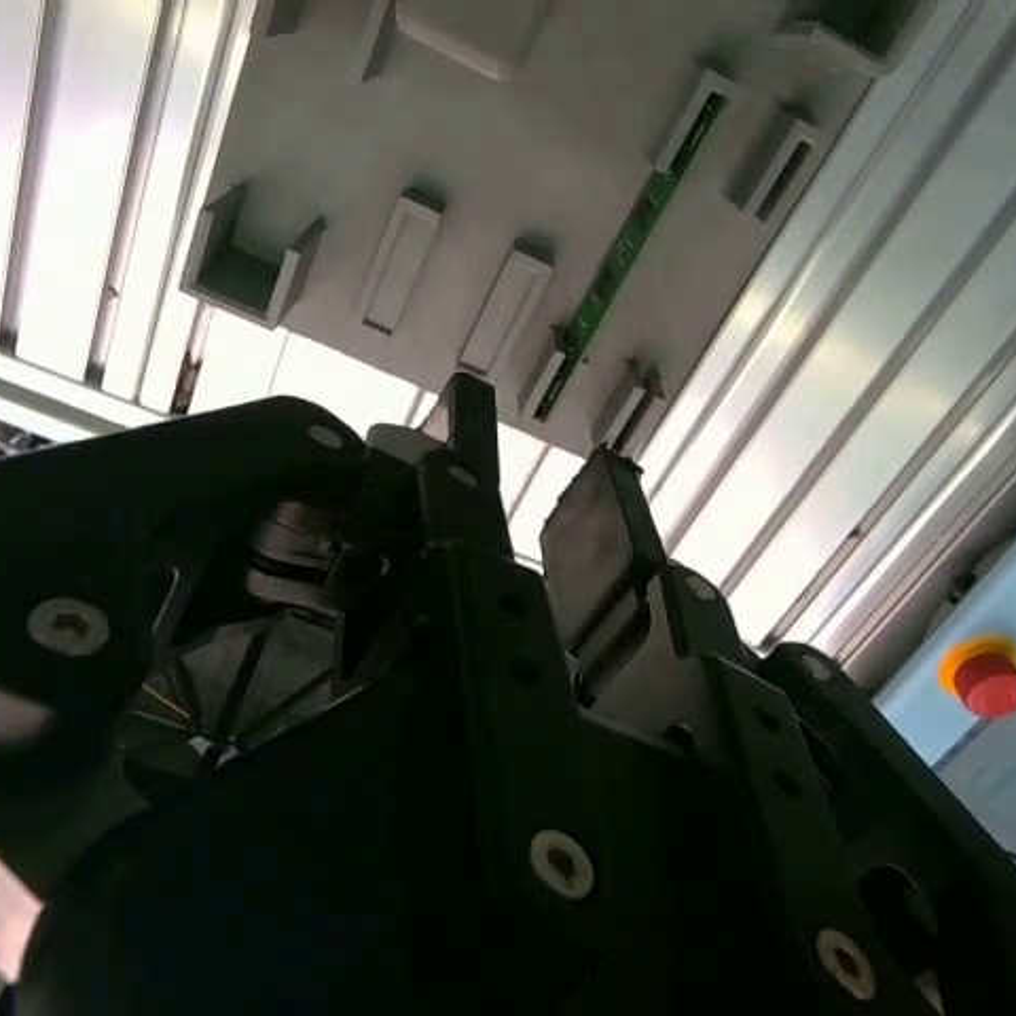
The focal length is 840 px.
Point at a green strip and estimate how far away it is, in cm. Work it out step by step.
Position in the image: (576, 337)
Edges: (536, 409), (714, 94)
Span in the image = √((714 - 536)² + (409 - 94)²) = 362 px
Actual span ≈ 13.1 cm
Depth = focal length × actual span / span in the image = 840 × 13.1 / 362 = 30.4 cm
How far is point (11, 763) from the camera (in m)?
0.07
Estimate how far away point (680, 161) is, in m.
0.29
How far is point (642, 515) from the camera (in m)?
0.14
